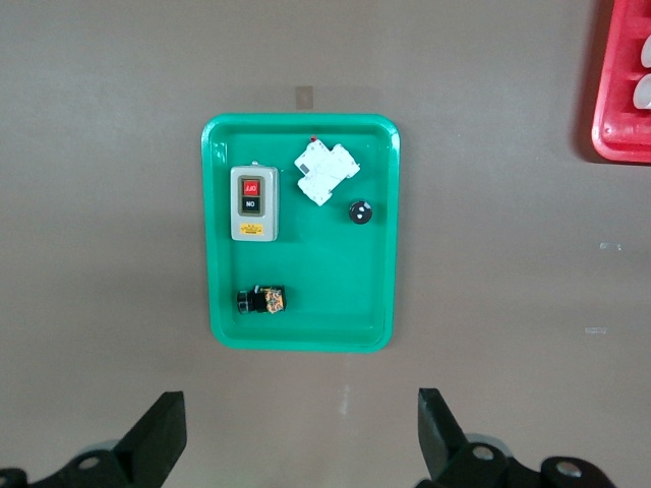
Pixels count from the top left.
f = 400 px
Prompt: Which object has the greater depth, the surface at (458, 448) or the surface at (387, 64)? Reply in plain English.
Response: Between the surface at (458, 448) and the surface at (387, 64), the more distant from the lens is the surface at (387, 64).

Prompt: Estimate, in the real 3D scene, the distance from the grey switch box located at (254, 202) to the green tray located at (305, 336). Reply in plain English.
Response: Taking depth into account, the grey switch box located at (254, 202) and the green tray located at (305, 336) are 21.2cm apart.

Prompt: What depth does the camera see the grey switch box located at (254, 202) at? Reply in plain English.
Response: From the viewpoint of this photo, the grey switch box located at (254, 202) is 51.2cm away.

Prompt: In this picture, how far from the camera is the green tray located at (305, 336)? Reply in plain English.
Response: From the lens, the green tray located at (305, 336) is about 58.6cm away.

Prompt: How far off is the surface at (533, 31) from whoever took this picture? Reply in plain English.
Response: The distance from the camera to the surface at (533, 31) is 50.1cm.

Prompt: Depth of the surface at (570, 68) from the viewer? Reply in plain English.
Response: The surface at (570, 68) lies at roughly 50.8cm from the camera.

